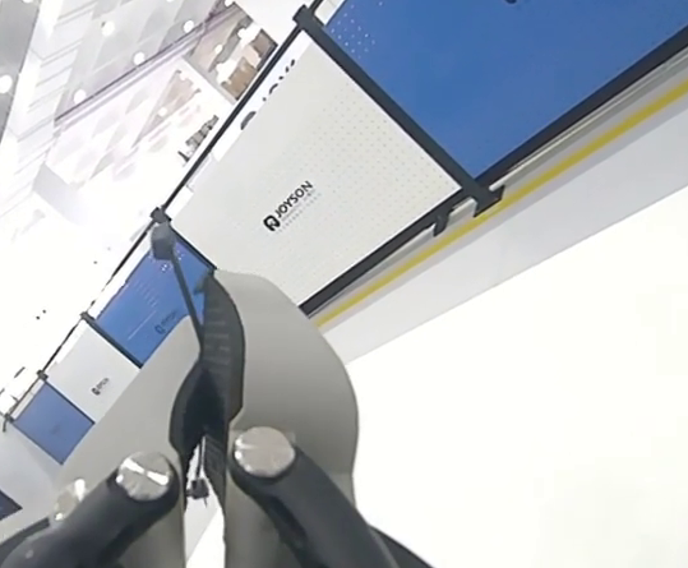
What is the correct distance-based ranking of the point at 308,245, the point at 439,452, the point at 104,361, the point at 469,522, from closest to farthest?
the point at 469,522
the point at 439,452
the point at 308,245
the point at 104,361

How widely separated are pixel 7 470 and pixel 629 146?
542.3 centimetres

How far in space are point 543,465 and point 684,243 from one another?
0.167 m

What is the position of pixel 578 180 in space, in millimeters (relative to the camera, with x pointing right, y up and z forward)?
(752, 330, 2176)

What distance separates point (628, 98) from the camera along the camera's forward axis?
92.49 inches

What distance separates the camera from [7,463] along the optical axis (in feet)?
16.089

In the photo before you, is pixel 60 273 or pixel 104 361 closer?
pixel 104 361

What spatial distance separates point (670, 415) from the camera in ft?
1.042

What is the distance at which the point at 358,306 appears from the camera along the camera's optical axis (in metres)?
2.894

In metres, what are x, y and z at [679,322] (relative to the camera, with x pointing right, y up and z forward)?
(0.176, -0.024, 0.361)

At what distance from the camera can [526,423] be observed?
0.382 meters

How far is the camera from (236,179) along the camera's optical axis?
2.856 m

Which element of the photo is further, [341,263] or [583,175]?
[341,263]

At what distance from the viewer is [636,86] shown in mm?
2319

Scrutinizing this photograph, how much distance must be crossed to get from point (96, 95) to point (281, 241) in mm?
6030

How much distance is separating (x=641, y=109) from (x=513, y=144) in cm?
42.8

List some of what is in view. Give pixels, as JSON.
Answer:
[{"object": "zip tie", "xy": [176, 271]}]

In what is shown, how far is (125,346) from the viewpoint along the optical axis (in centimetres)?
371.8
